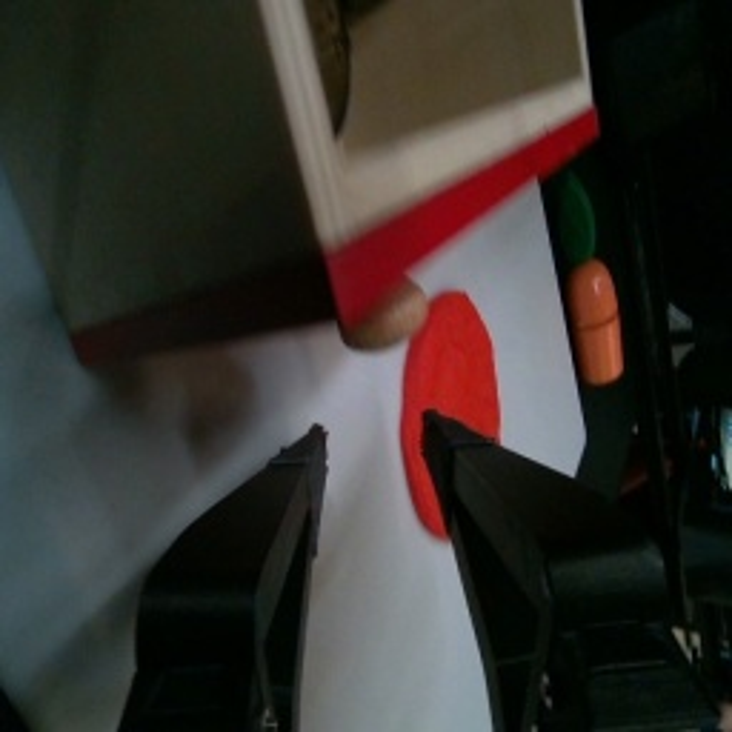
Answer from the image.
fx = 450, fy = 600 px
Which one is more distant from the lens: pixel <324, 630> or pixel <596, 218>?
pixel <596, 218>
From the camera, how far is pixel <184, 538>? (in m)
about 0.083 metres
What's the camera depth reading for pixel <64, 413>? (in m)
about 0.103 metres
camera to pixel <307, 541> distance pls
(in m)
about 0.119 metres
How far is pixel <78, 487> from where the picture was taken? (in m)
about 0.104 metres
If I'm looking through this camera, how far away is pixel <124, 601>? (in m)
about 0.111 metres
